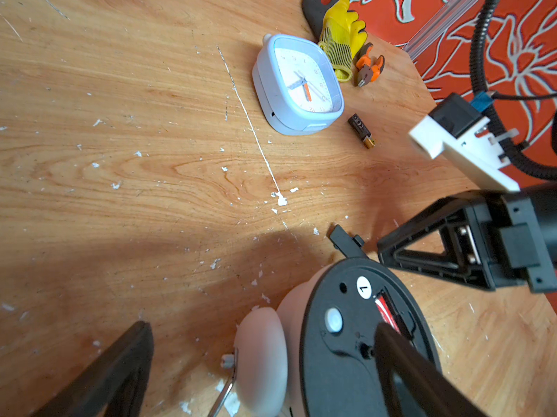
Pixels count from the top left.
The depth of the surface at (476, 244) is 19 cm.
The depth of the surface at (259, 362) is 12 cm.
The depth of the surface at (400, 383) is 9 cm.
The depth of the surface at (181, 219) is 16 cm.
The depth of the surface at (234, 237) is 18 cm.
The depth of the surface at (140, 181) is 16 cm.
